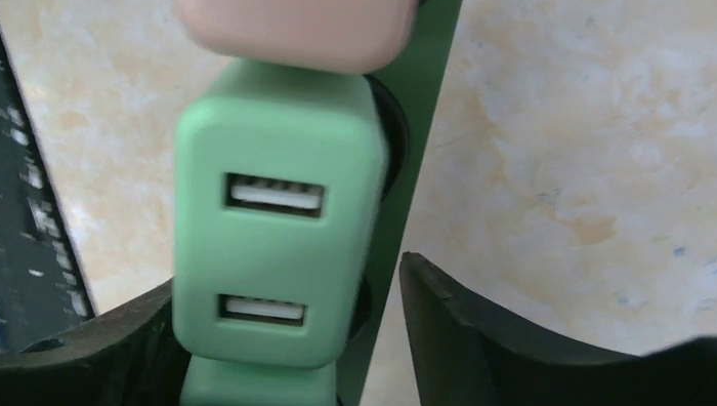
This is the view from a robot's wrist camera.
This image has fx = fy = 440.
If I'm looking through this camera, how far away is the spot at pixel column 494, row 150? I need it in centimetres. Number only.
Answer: 23.7
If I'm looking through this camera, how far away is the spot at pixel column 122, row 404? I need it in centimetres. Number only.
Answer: 6.6
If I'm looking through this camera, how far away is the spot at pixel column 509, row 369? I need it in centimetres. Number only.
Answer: 6.8
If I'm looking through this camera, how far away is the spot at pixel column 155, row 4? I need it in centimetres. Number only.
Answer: 28.1
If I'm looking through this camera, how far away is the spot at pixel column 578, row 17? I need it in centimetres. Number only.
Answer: 23.7
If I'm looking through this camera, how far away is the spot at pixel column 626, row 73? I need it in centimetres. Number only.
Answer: 23.0
